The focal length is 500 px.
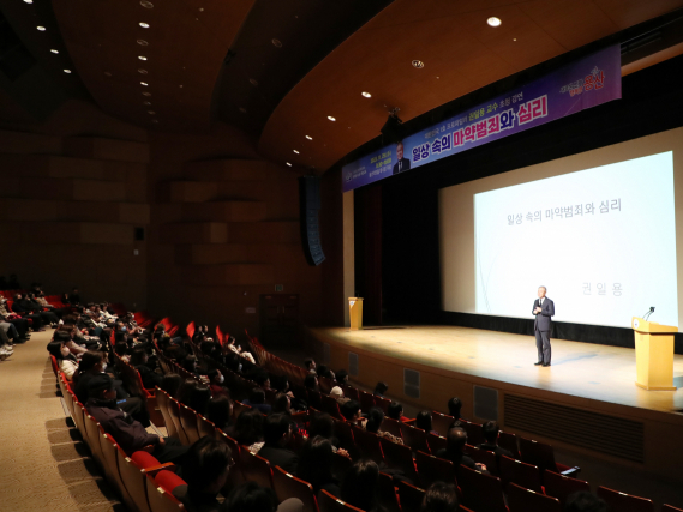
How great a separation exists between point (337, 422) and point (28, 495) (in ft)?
6.51

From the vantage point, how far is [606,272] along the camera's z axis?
25.9 feet

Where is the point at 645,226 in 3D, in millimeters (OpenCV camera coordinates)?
(4525, -446, 7348)

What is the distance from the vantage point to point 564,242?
857 centimetres

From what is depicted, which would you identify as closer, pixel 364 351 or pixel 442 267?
pixel 364 351

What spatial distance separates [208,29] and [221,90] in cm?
426

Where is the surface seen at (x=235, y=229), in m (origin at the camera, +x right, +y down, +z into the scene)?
(-2.84, -0.71, 13.48)

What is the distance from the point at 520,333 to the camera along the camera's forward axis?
10254mm

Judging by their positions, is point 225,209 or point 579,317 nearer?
point 579,317

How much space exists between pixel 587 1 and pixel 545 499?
4359 mm

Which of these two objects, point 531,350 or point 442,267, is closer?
point 531,350

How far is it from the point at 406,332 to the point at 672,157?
5881 mm

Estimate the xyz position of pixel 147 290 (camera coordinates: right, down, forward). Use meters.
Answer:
(-5.23, 0.94, 13.52)

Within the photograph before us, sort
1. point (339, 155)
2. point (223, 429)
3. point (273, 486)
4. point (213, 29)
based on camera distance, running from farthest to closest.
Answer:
1. point (339, 155)
2. point (213, 29)
3. point (223, 429)
4. point (273, 486)

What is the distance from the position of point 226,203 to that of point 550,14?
9933 millimetres

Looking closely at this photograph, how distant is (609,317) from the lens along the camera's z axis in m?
7.90

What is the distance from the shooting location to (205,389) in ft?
11.8

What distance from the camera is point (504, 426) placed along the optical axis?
18.3 ft

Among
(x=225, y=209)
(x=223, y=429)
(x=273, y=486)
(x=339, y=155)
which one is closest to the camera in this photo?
(x=273, y=486)

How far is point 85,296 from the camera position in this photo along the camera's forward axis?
12.8 meters

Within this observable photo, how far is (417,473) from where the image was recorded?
3.14 metres

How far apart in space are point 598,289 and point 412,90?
4478 mm

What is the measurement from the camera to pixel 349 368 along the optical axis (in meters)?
8.98
